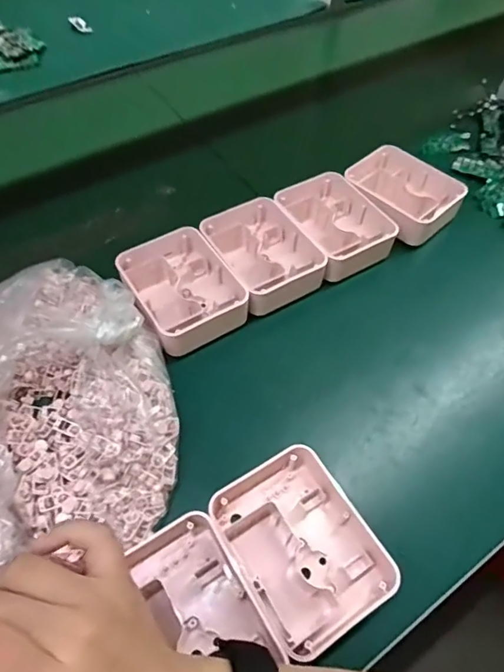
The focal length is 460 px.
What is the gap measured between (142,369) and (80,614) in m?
0.248

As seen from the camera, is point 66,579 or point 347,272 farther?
point 347,272

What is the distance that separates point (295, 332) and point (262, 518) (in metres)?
0.218

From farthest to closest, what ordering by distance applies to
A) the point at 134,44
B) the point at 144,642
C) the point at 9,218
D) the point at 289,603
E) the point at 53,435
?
1. the point at 134,44
2. the point at 9,218
3. the point at 53,435
4. the point at 289,603
5. the point at 144,642

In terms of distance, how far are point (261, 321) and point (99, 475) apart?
8.93 inches

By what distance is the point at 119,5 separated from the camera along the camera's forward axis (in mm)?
844

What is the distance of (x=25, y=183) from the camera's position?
23.30 inches

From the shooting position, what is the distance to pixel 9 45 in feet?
2.534

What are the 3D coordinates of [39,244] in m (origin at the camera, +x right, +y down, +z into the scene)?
(-0.264, -0.114, 0.572)

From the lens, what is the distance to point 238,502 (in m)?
0.393

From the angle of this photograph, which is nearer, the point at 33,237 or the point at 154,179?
the point at 33,237

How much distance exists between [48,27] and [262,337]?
2.426 feet

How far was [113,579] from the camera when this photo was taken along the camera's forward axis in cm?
21.9

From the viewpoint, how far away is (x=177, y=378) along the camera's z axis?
47.1cm

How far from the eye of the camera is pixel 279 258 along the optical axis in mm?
544

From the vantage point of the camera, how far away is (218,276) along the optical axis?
505mm

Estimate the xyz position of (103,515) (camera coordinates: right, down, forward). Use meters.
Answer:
(-0.117, 0.141, 0.363)

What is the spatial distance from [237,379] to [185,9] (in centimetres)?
83.4

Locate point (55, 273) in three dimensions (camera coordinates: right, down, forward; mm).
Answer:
(-199, -63, 468)

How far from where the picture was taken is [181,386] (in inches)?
18.78

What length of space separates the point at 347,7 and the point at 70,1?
520 millimetres

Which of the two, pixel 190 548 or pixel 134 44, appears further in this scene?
pixel 134 44

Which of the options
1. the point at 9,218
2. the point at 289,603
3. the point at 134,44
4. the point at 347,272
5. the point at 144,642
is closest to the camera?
the point at 144,642
